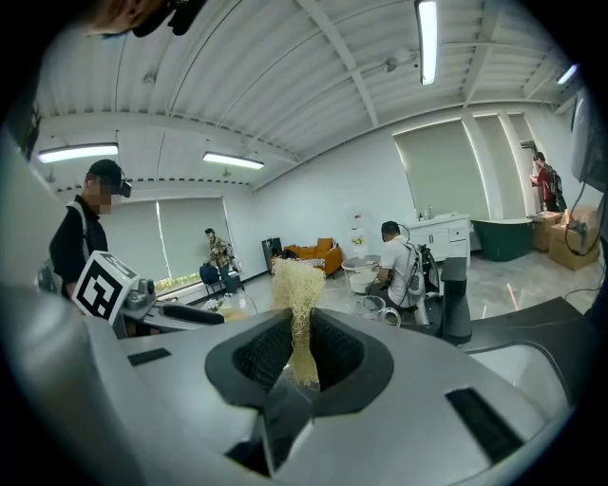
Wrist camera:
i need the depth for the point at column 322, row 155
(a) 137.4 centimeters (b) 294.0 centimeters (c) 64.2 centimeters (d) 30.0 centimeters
b
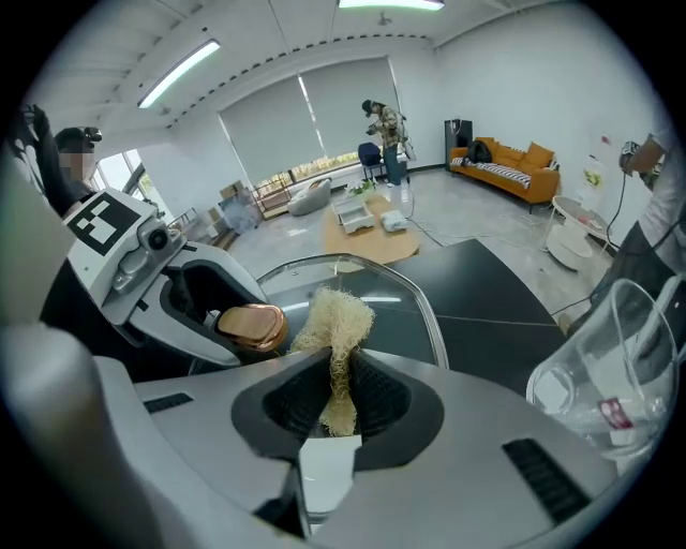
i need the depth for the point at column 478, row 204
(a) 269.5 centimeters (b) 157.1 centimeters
b
